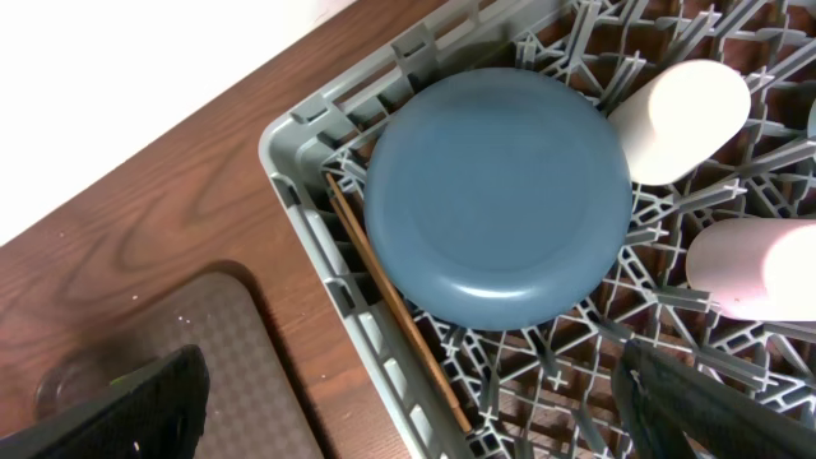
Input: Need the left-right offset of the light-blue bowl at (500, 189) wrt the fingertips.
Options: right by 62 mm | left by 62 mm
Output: right by 62 mm
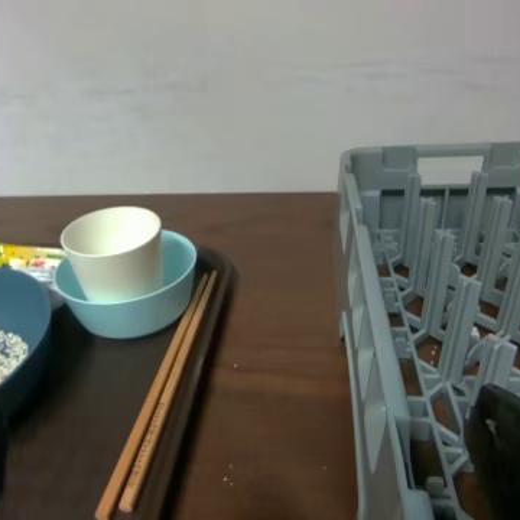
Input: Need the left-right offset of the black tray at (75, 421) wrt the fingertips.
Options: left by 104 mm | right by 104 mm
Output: left by 104 mm
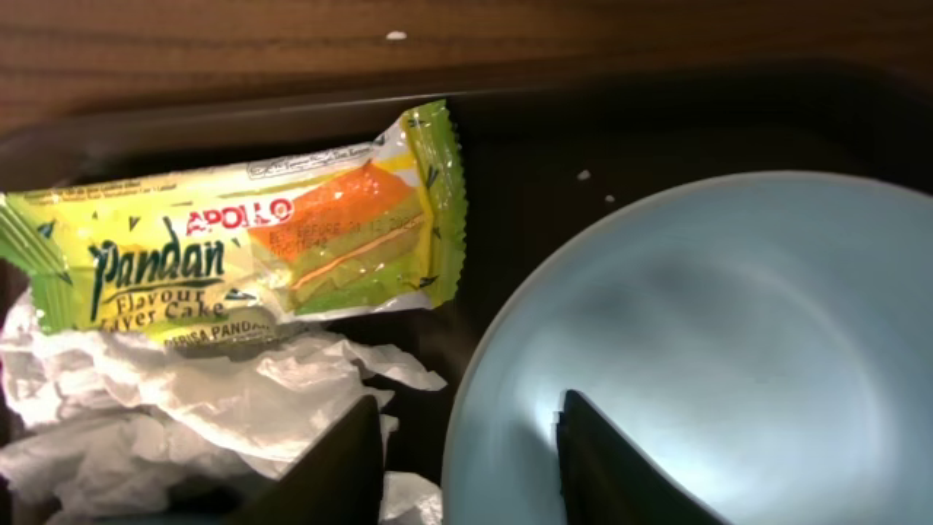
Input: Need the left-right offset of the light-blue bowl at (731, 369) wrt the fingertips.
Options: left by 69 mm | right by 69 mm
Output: right by 69 mm
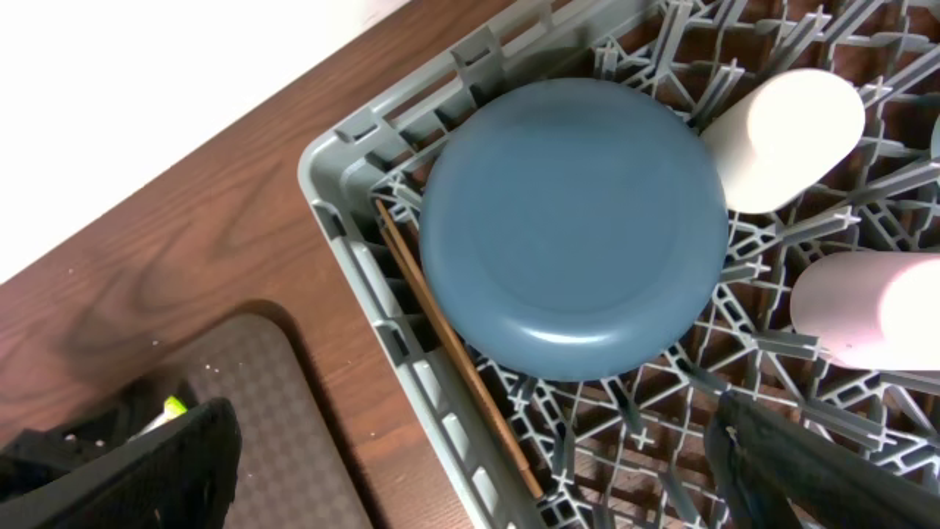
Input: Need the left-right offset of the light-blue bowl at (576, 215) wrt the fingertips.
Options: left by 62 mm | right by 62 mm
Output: right by 62 mm
